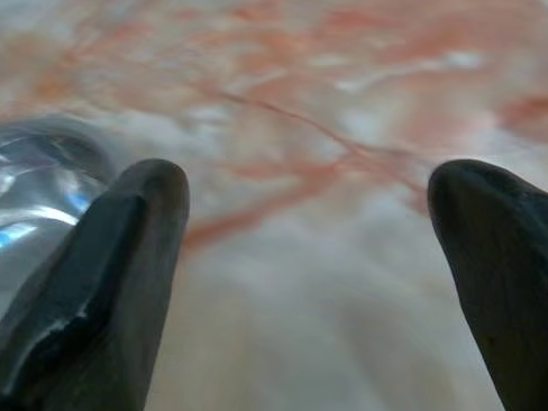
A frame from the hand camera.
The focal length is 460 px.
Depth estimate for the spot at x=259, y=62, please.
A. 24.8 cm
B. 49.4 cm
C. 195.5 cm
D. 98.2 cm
A
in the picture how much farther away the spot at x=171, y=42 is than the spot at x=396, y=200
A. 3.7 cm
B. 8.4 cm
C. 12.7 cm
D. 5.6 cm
C
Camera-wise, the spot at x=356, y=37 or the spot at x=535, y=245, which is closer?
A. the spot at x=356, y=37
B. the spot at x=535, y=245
B
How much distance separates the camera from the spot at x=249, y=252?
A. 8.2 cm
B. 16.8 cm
B
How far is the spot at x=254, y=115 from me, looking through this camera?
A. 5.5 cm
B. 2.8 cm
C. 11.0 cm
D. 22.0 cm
D
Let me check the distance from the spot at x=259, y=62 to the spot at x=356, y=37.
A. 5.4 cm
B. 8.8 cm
A
